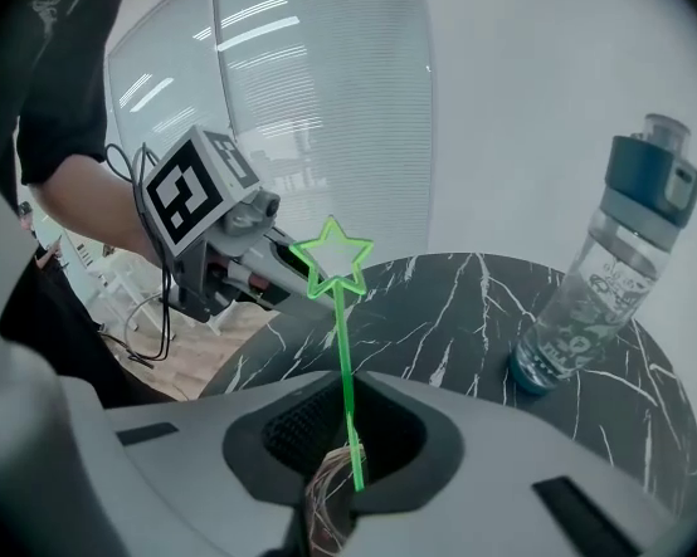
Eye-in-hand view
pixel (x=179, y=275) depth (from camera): 0.12 m.
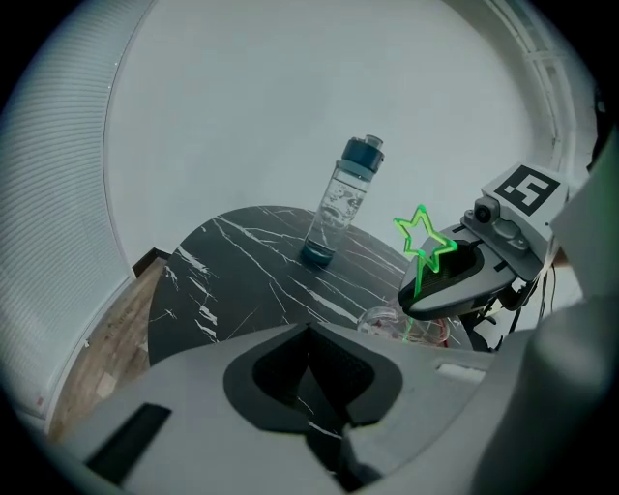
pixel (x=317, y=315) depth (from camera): 0.20 m.
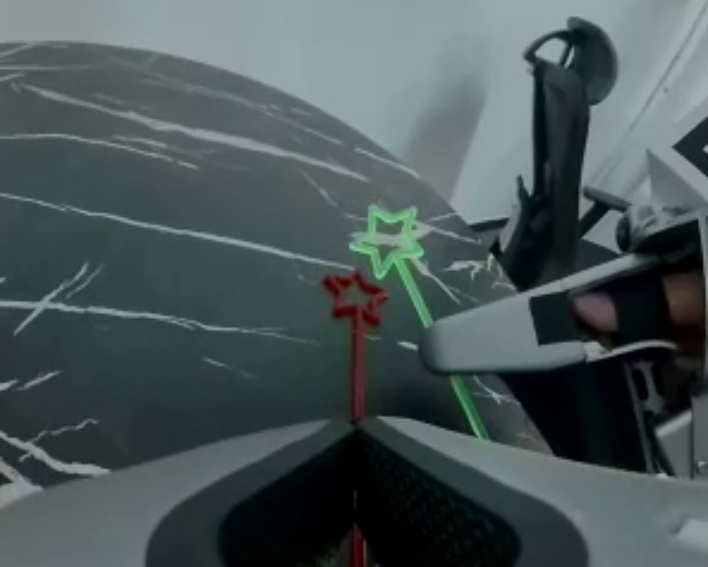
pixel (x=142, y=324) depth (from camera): 0.16 m.
